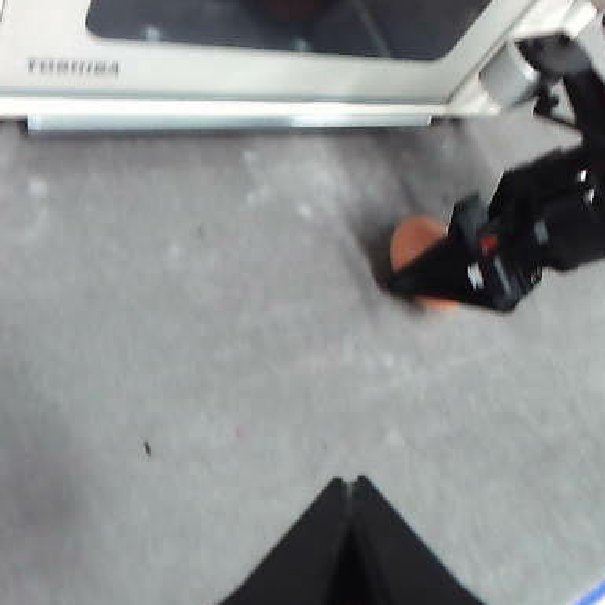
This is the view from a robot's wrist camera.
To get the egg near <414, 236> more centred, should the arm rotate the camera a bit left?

no

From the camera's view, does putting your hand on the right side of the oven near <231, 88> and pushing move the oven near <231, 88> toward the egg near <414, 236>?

no

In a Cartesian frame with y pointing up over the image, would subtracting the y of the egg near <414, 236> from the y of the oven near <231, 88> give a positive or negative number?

positive

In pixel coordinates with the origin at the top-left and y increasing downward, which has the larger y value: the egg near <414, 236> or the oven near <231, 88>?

the egg

